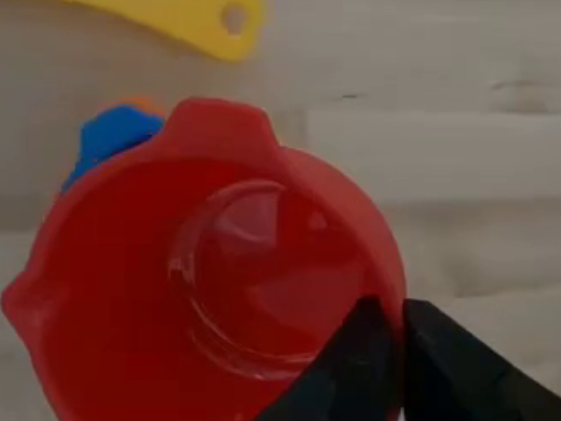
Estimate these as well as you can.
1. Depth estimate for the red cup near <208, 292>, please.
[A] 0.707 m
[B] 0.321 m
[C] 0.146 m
C
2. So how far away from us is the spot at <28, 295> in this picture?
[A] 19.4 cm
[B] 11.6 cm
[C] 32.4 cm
B
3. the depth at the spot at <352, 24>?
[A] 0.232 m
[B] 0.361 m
A
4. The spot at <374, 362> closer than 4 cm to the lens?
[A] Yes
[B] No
B
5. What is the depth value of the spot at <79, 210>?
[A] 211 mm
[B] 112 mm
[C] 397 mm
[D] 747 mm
B
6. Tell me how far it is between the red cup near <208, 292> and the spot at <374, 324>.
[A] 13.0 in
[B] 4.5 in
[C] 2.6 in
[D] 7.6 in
C
